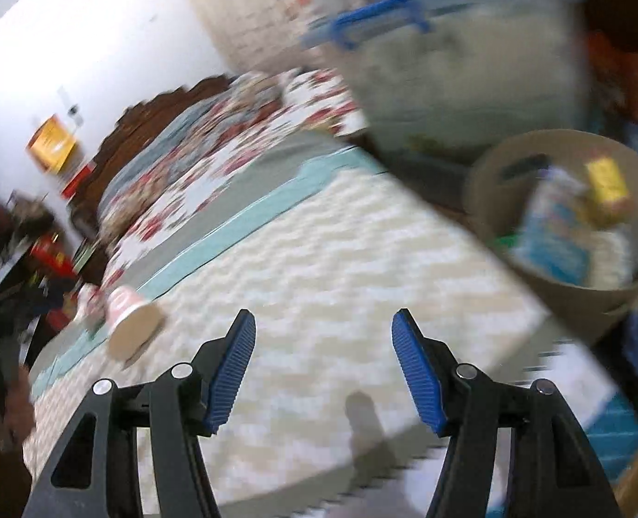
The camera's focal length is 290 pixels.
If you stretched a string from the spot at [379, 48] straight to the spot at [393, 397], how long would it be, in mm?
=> Around 413 millimetres, point to point.
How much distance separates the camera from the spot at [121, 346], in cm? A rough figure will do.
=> About 26 centimetres from the camera.
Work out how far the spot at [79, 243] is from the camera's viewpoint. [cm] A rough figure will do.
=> Roughly 182 centimetres.
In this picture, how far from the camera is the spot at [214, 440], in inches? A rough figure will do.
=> Maybe 6 inches.
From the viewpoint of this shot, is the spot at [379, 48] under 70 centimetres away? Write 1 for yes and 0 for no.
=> 1
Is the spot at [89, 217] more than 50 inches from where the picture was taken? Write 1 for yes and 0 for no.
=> 1
